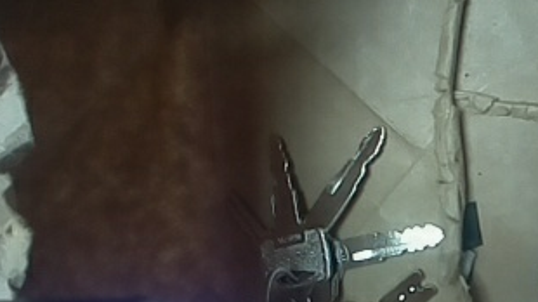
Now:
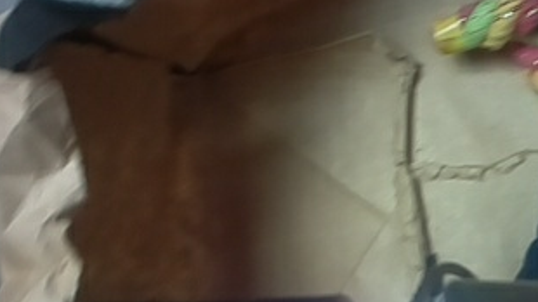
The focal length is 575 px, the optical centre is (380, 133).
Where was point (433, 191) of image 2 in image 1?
[479, 128]
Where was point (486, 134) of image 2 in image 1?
out of view
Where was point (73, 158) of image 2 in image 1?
[11, 84]
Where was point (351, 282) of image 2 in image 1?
[373, 220]
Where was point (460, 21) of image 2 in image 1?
out of view
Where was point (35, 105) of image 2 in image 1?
out of view
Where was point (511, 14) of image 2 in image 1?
out of view
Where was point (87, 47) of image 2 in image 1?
out of view
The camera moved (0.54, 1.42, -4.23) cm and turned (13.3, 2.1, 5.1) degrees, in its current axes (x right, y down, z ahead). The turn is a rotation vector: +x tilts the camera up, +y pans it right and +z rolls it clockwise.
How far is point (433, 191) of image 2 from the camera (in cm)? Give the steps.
In image 1: (479, 128)
Lens distortion: small
Corrected for the turn = (479, 128) rotated by (-13.3, -2.1, -5.1) degrees = (465, 255)
Shift in y = 255 − 191 = 64 px
Pixels from centre = 255 − 133 = 122 px
Depth = (focal length × move down − pixels from centre × move ahead) / shift = (575 × 1.42 − 122 × (-4.23)) / 64 = (816.5 − (-516.06)) / 64 = 1332.56 / 64 = 20.8 cm
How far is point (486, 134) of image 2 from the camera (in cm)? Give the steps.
In image 1: out of view, so can't triangulate
Depth ≈ 20.5 cm
